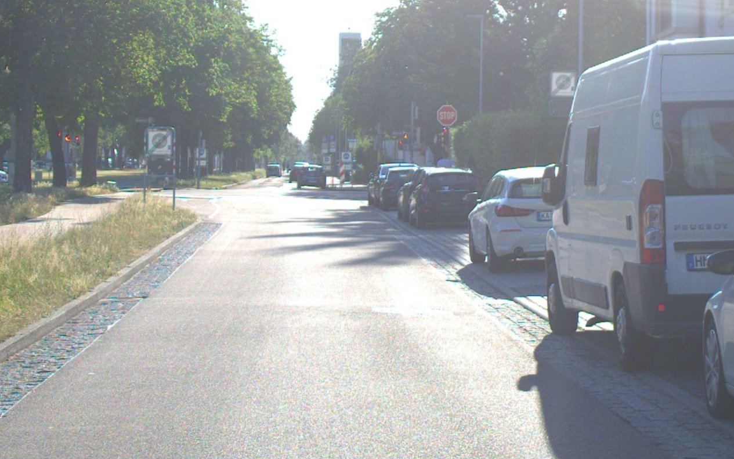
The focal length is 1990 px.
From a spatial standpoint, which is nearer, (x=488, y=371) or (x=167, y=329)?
(x=488, y=371)

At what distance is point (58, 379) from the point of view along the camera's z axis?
13.7 m

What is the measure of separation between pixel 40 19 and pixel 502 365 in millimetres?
42151

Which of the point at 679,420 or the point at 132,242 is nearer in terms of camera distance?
the point at 679,420

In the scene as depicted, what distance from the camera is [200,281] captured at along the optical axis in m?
25.4

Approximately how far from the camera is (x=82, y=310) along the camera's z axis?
20038 millimetres

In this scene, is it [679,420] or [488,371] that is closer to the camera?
[679,420]

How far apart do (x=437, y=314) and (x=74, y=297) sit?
3.88 metres

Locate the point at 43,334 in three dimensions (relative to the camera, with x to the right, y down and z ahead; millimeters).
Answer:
(-2774, 896, 17050)

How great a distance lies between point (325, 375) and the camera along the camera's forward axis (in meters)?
14.0

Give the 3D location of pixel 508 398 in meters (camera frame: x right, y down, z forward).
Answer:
(0.91, 1.08, 12.88)

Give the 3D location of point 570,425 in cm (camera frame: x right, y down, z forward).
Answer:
(117, 113, 1157)

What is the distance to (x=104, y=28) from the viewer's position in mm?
54425

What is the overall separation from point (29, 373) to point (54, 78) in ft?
145

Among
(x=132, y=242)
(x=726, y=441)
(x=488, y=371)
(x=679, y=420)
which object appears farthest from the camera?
(x=132, y=242)

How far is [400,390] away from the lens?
42.9 feet

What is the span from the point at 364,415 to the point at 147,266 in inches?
628

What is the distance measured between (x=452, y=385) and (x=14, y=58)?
1808 inches

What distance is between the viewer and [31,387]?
43.6 feet

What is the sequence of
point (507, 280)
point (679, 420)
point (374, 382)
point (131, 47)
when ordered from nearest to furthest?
point (679, 420) < point (374, 382) < point (507, 280) < point (131, 47)

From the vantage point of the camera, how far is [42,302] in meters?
19.3

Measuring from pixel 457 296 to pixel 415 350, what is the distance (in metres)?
7.36

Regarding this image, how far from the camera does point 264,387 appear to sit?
13.2 m
